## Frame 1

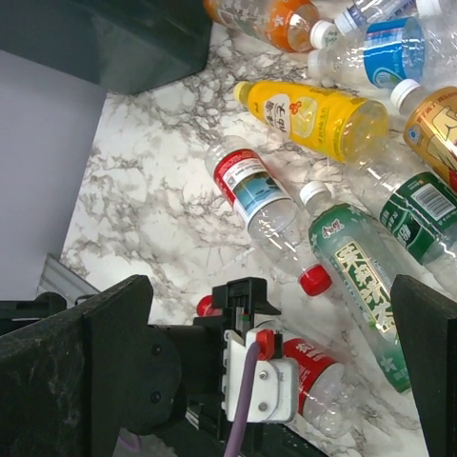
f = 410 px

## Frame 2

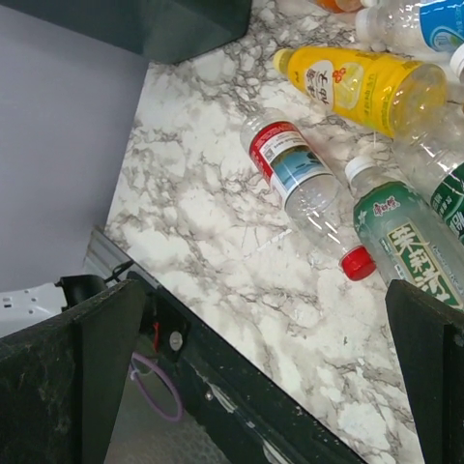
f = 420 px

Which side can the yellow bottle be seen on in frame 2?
Right.
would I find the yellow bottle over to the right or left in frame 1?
Right.
